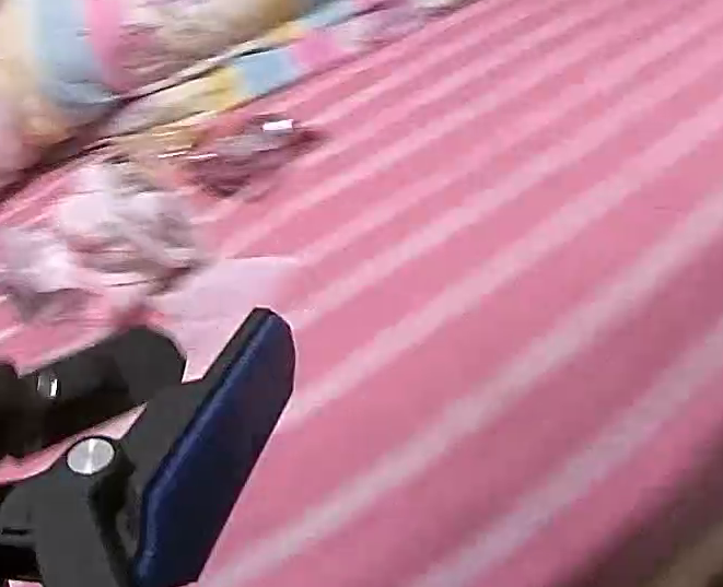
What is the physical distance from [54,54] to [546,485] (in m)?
0.730

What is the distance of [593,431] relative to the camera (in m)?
0.361

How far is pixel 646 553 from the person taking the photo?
0.394 m

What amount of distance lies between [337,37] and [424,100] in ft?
0.673

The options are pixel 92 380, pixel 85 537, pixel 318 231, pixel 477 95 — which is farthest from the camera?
pixel 477 95

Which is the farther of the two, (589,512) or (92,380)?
(589,512)

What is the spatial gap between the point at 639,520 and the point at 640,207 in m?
0.201

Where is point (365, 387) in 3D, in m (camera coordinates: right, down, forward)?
(0.001, 0.054, 0.389)

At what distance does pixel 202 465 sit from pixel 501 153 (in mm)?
451

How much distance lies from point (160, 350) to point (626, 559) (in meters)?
0.328

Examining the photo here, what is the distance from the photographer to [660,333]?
0.368m

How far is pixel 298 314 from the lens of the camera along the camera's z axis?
17.90 inches

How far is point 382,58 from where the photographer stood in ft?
2.380

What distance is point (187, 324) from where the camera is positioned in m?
0.492

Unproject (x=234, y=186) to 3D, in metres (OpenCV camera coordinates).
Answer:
(-0.119, -0.094, 0.614)

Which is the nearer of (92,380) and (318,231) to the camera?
(92,380)

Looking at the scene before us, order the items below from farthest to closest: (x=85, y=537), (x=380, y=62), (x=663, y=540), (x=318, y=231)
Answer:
(x=380, y=62) → (x=318, y=231) → (x=663, y=540) → (x=85, y=537)

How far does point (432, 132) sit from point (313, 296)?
7.81 inches

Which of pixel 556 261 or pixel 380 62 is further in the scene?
pixel 380 62

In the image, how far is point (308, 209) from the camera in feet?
1.800

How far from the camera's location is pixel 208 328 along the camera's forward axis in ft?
1.570

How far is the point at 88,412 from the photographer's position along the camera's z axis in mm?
152

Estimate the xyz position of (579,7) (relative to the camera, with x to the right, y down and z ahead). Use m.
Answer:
(0.234, -0.313, 0.665)
